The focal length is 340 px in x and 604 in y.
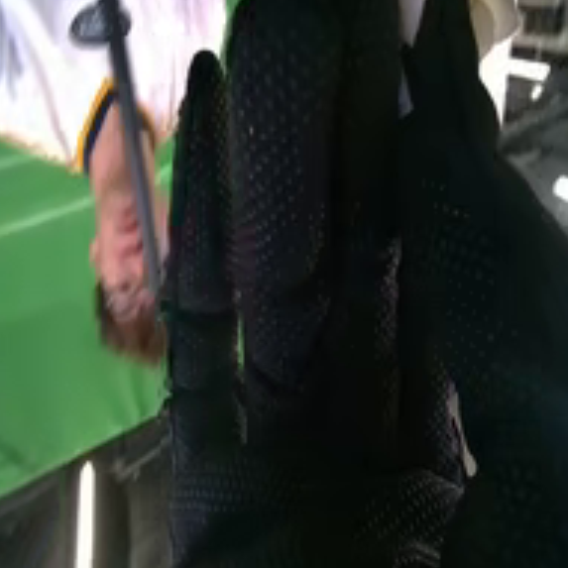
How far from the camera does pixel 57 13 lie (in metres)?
0.596

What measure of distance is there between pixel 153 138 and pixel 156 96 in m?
0.049

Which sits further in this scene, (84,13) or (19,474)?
(19,474)

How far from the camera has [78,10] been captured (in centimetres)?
60.1

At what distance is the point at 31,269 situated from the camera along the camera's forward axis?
111.8 cm

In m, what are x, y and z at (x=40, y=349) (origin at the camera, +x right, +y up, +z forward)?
(-0.819, -0.123, 1.184)

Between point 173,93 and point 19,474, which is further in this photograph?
point 19,474

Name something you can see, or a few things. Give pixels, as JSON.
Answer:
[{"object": "white flower", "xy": [492, 1]}]

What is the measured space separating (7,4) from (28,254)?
0.666 m

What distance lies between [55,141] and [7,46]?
0.104m

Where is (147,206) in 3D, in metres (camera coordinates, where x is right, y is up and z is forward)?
(-0.155, 0.050, 0.392)

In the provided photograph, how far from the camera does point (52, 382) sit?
1228 mm

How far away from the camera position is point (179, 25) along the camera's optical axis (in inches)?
26.83

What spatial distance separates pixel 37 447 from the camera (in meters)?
1.258

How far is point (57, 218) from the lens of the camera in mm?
1116

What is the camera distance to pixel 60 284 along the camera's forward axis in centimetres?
116.7

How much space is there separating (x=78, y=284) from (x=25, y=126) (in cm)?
62.5
